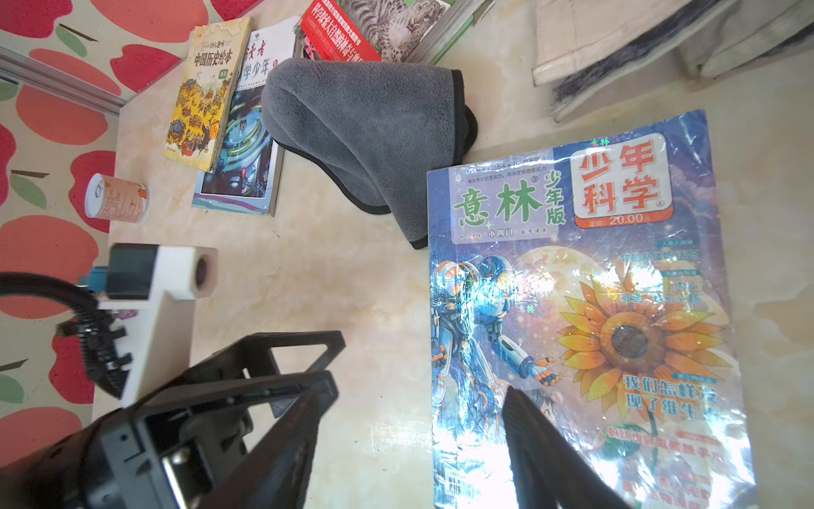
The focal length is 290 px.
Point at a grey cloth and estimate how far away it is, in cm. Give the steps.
Position in the image: (380, 121)
Opposite edges: (267, 81), (450, 165)
Size in the image = sqrt((450 - 267)^2 + (165 - 81)^2) = 201 px
Actual size: about 17.3 cm
Distance = focal length * actual size / size in the image = 290 * 17.3 / 201 = 25.0 cm
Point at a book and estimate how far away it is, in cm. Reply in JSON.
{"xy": [218, 39], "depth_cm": 47.7}
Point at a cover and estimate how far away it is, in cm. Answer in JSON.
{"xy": [581, 303], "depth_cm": 19.5}
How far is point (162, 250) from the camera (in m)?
0.156
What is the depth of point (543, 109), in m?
0.246
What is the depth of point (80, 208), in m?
0.601
